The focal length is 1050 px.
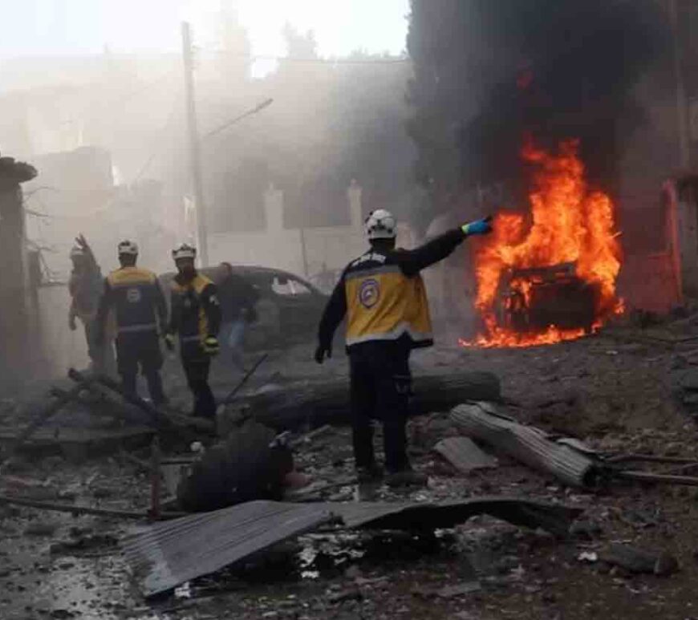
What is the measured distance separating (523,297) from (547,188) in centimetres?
380

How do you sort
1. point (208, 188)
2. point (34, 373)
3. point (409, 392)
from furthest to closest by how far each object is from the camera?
point (208, 188)
point (34, 373)
point (409, 392)

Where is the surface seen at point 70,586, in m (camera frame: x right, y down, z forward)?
(-1.30, 1.29, 4.92)

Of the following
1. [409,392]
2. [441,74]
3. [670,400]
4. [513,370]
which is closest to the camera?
[409,392]

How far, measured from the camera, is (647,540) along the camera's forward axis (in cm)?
499

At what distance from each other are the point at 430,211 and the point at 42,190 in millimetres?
12824

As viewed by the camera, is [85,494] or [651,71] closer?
[85,494]

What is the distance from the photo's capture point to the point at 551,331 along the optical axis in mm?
18312

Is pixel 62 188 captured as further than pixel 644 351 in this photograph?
Yes

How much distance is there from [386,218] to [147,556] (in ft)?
9.94

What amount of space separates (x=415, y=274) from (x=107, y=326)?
174 inches

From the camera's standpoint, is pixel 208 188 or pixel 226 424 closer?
pixel 226 424

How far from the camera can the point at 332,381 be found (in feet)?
30.9

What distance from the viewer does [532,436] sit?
270 inches

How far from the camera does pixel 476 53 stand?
1032 inches

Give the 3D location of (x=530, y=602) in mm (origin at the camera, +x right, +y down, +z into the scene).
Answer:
(727, 1172, 4215)

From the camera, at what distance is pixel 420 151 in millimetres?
34906

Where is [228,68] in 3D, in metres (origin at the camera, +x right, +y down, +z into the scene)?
(-5.74, -11.48, 50.06)

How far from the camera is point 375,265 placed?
280 inches

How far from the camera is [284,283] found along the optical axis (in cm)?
1783

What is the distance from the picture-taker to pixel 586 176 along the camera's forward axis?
847 inches

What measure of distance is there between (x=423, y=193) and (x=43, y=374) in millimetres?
21674

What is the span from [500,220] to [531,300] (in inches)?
153
